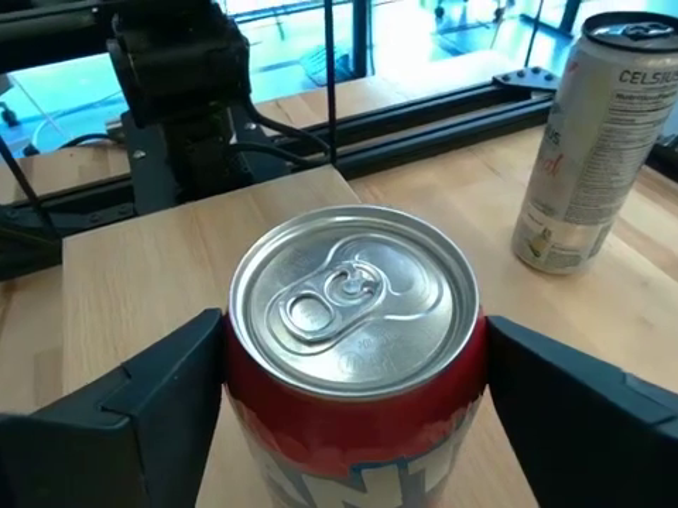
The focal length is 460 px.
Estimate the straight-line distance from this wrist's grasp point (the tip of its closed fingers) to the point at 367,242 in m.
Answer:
0.022

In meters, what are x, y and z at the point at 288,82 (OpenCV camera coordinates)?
(-0.264, -0.897, 2.409)

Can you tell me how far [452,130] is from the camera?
44.3cm

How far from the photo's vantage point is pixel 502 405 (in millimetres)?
98

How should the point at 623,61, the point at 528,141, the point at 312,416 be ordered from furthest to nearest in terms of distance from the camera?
the point at 528,141
the point at 623,61
the point at 312,416

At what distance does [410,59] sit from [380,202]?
2503 mm

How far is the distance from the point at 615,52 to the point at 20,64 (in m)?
0.727

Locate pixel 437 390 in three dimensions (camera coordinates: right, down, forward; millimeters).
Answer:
(19, 26, 88)

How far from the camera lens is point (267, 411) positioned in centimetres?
9.0

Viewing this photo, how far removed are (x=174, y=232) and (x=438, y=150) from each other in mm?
259

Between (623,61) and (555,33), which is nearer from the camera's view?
(623,61)

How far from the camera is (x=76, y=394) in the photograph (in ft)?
0.212

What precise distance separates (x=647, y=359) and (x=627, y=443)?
26.0 centimetres

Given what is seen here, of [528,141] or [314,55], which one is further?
[314,55]

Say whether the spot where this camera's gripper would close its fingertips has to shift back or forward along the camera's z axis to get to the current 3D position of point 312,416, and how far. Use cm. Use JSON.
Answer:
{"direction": "back", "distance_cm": 2.4}

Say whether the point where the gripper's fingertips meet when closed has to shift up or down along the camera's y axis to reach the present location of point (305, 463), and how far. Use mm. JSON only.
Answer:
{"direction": "down", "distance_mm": 23}

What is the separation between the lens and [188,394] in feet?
0.250

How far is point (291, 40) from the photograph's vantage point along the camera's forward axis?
283.4cm

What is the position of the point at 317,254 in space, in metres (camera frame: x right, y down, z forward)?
(-0.005, 0.000, 0.107)

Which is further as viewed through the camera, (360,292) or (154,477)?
(360,292)

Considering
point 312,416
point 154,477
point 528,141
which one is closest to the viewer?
point 154,477

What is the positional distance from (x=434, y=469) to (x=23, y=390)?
28.0 centimetres

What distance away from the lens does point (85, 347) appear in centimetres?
24.6

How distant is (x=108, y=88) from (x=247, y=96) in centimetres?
219.8

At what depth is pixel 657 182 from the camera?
404 millimetres

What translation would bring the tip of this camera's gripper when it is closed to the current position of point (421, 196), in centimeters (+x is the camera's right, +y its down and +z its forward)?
(6.4, -6.8, 29.1)

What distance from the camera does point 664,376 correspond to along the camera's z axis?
10.70 inches
